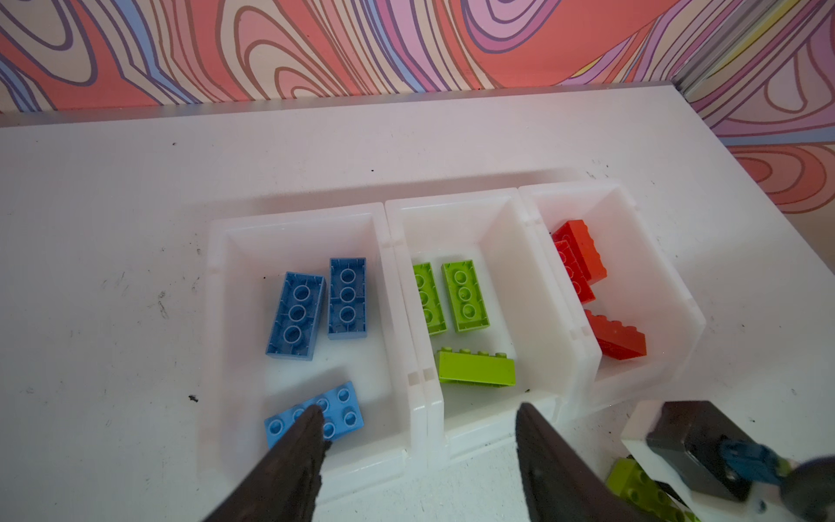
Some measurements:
1. If this image had been mistakenly mirrored left-to-right, on which side of the green brick at (459, 272) would the red lego at (622, 341) appear, right or left?
left
2. Looking at this photo, which side of the green brick at (459, 272) holds the red lego at (622, 341), right or left?
right
